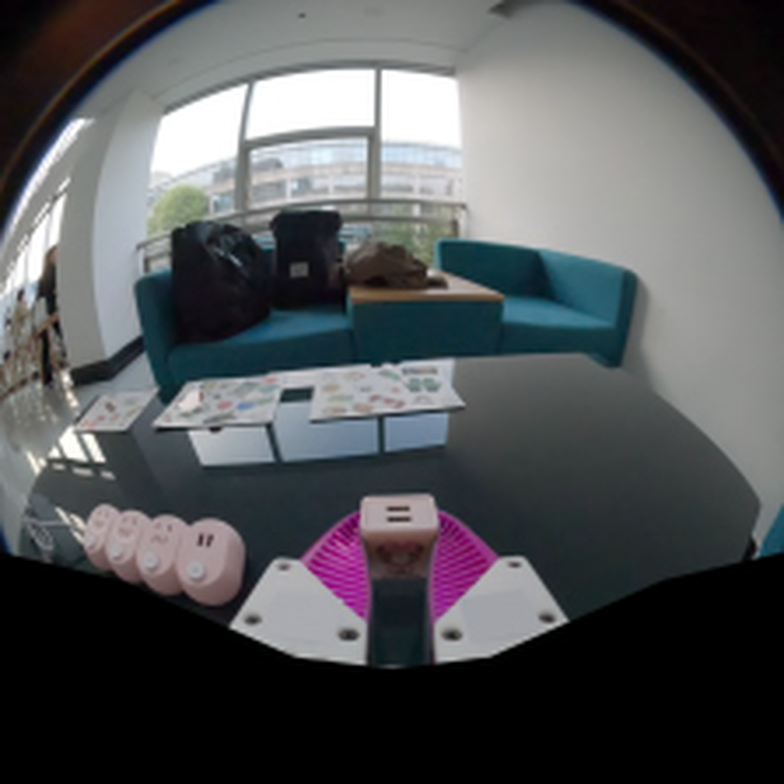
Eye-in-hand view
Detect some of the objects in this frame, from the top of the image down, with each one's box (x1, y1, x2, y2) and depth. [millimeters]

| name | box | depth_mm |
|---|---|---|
| black backpack | [270, 210, 346, 308] | 1106 |
| black backpack | [172, 220, 273, 343] | 767 |
| brown bag | [343, 238, 427, 290] | 872 |
| teal sofa | [434, 238, 637, 368] | 1322 |
| teal sofa | [136, 270, 354, 399] | 823 |
| sticker sheet | [312, 364, 466, 420] | 445 |
| sticker sheet | [154, 374, 284, 430] | 430 |

